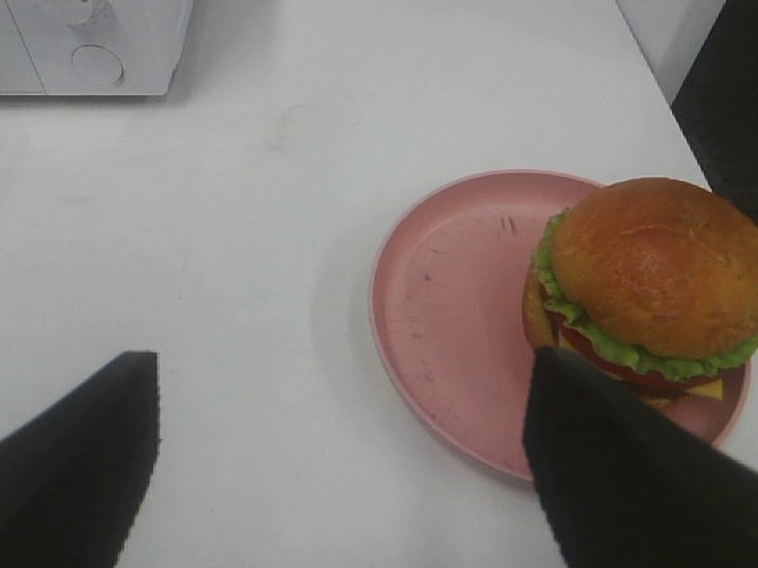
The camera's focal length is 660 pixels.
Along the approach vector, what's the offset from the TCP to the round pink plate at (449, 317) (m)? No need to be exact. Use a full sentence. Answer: In the pointing direction, the distance still to close between the jaws and the round pink plate at (449, 317) is 0.24 m.
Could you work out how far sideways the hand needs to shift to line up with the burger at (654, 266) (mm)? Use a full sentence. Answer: Compared with the fingertips, the burger at (654, 266) sits off to the side by 144 mm right.
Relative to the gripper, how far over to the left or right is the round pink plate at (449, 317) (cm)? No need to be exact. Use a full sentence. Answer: With respect to the gripper tips, the lateral displacement of the round pink plate at (449, 317) is 7 cm right.
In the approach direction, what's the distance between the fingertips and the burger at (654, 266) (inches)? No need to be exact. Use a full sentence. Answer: Depth-wise, along the approach, the burger at (654, 266) lies in front of the fingers by 7 in.
